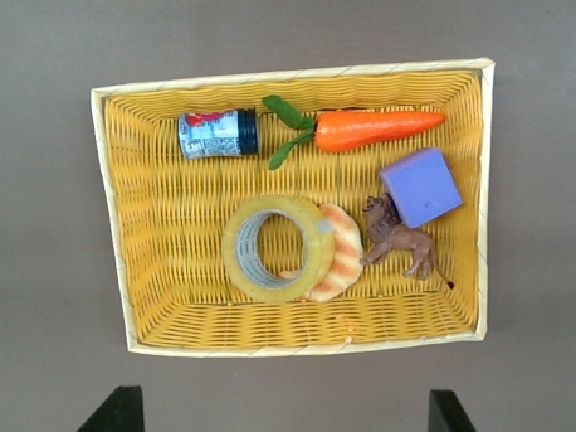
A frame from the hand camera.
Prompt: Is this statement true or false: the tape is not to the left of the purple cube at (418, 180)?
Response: false

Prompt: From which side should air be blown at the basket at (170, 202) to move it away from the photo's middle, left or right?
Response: right

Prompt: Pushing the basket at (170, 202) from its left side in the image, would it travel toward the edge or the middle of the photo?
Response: the middle

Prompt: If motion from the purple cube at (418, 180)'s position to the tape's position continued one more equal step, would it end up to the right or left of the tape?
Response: left

